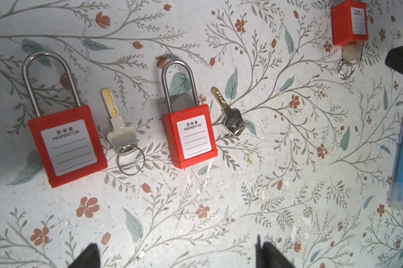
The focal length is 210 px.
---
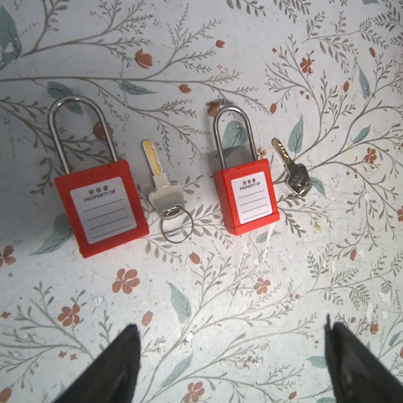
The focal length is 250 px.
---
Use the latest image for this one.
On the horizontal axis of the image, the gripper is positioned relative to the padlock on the right.
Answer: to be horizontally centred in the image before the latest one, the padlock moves right.
